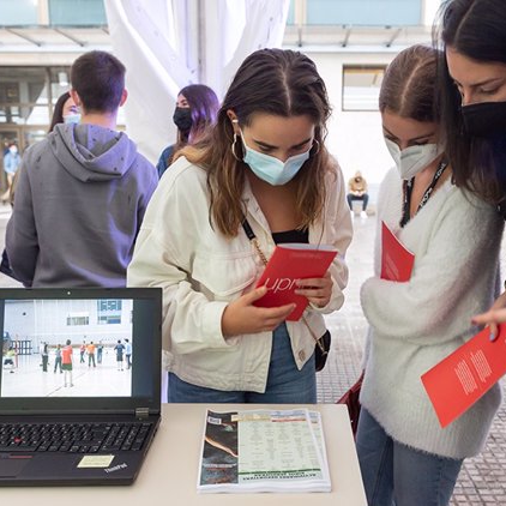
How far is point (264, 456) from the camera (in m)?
0.969
